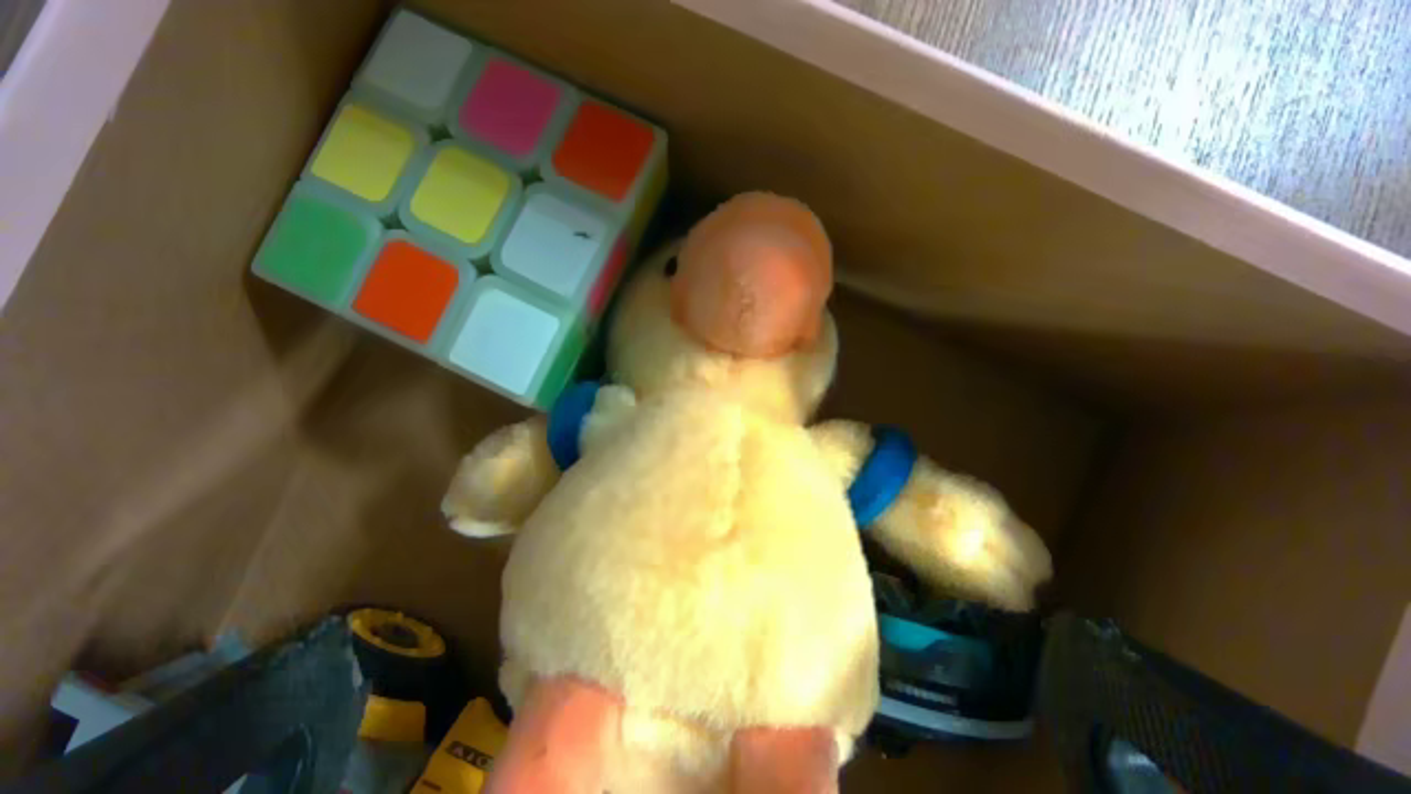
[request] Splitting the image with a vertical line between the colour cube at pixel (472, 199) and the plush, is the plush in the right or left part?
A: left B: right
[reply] B
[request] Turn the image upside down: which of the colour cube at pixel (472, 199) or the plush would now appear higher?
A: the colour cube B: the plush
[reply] B
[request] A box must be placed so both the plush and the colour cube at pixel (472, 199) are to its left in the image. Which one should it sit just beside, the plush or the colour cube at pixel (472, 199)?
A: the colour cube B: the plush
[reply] B
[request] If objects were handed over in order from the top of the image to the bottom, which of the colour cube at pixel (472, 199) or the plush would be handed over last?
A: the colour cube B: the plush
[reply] B
